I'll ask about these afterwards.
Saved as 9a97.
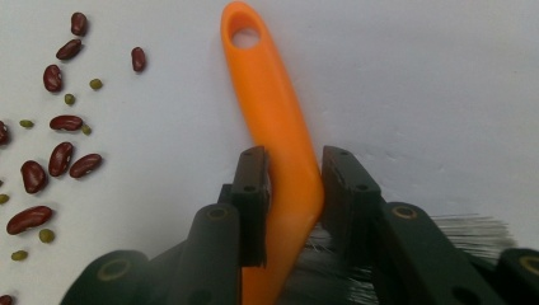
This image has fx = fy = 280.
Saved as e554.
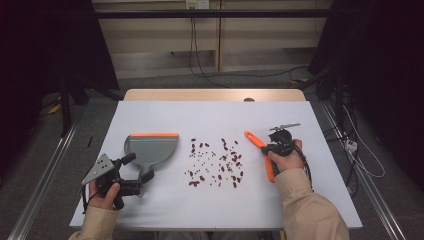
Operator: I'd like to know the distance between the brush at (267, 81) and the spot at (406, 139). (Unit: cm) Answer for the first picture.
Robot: Somewhere around 6.7 cm.
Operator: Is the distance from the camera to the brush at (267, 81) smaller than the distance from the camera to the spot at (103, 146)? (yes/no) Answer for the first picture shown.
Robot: yes
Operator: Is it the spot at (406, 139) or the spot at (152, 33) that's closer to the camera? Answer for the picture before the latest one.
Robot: I'd say the spot at (406, 139).
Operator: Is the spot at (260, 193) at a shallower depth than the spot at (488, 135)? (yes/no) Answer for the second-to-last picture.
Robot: yes
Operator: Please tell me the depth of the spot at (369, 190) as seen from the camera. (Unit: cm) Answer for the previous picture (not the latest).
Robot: Around 7.0 cm.
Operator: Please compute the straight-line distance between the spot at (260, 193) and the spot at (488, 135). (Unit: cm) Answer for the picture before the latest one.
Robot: Looks like 10.9 cm.
